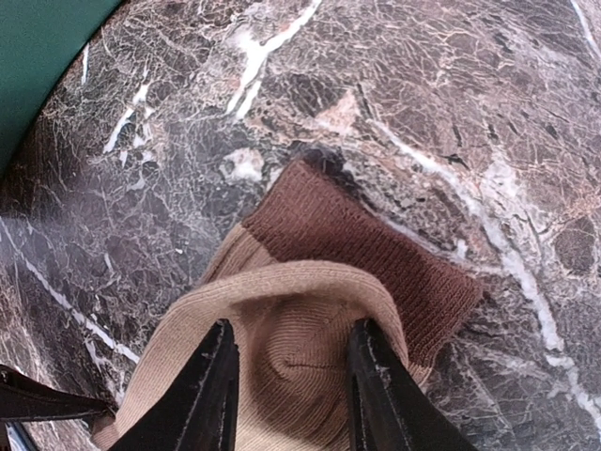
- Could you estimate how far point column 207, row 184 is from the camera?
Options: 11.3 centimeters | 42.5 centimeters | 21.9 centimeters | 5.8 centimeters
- 11.3 centimeters
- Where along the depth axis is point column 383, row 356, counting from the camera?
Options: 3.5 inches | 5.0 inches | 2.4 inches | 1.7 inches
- 2.4 inches
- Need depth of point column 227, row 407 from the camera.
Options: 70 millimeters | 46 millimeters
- 70 millimeters
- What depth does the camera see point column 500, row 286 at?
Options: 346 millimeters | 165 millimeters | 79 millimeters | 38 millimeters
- 79 millimeters
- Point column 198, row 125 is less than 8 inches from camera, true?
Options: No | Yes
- Yes
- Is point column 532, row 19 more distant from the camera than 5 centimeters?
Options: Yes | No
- Yes
